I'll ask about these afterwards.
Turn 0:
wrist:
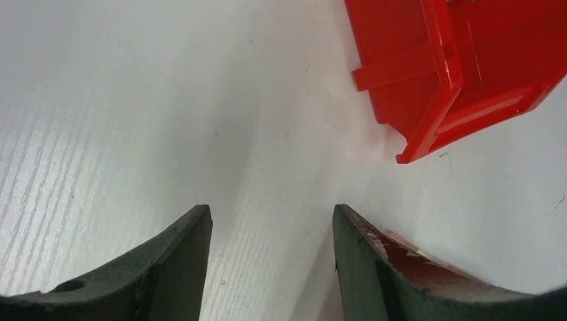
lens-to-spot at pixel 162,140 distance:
203 mm
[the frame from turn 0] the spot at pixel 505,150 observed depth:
298 mm
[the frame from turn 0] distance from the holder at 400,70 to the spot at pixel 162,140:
135 mm
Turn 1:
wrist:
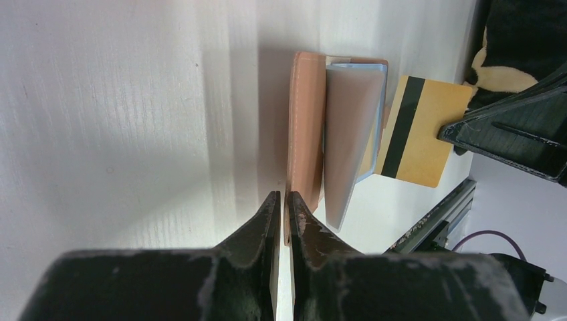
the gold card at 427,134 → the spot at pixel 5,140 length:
251 mm
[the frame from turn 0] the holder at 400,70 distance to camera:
202 mm
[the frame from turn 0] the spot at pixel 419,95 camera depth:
200 mm
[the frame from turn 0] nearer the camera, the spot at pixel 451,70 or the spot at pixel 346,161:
the spot at pixel 451,70
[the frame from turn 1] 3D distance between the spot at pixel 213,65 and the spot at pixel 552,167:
239 mm
